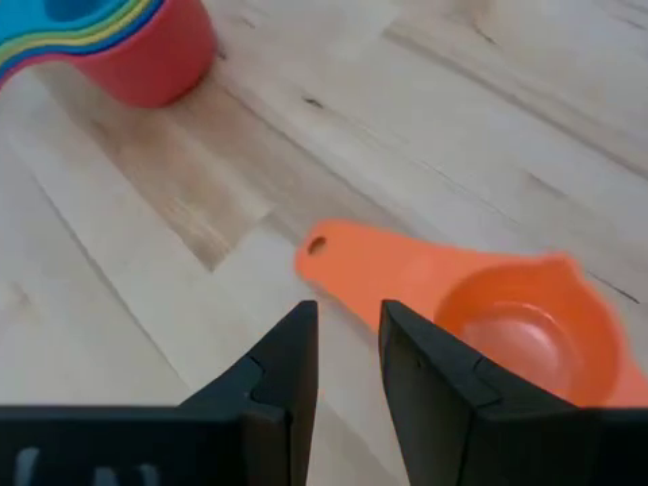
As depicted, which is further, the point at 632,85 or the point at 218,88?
the point at 218,88

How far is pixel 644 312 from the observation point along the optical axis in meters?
0.165

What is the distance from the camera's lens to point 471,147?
20.5cm

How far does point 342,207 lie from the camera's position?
8.34 inches

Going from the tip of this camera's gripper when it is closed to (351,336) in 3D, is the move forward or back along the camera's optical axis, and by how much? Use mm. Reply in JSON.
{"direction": "forward", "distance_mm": 81}

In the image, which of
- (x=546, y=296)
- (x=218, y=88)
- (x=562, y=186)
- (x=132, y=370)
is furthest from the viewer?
(x=218, y=88)

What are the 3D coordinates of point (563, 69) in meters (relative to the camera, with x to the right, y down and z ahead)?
(0.111, -0.081, 0.206)

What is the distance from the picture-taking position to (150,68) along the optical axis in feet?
0.751

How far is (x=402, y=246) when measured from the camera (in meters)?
0.173

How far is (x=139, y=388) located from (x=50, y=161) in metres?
0.167

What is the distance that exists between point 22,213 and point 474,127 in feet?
0.890

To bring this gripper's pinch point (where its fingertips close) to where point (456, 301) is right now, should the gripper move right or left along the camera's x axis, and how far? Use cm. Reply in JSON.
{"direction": "right", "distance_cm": 4.1}

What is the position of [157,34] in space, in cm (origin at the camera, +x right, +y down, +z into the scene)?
(-8.5, -10.6, 21.9)

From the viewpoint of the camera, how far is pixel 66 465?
0.033m

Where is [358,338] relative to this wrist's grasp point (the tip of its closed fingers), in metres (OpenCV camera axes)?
(0.008, 0.022, 0.080)

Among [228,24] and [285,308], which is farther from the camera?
[228,24]

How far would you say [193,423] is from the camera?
0.110ft

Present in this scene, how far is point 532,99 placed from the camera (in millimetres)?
205

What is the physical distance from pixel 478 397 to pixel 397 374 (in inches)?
1.14

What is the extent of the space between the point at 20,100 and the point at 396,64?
0.269m

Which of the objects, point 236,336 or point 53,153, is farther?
point 53,153

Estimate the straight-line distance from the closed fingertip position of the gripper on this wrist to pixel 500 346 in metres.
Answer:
0.075

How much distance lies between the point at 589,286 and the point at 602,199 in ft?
0.190

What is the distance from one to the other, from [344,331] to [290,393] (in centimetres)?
13.1

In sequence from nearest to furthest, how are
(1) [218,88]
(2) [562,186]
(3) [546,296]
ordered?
(3) [546,296] < (2) [562,186] < (1) [218,88]

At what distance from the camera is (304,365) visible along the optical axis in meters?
0.074

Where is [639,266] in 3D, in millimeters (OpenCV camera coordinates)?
(121, 9, 171)
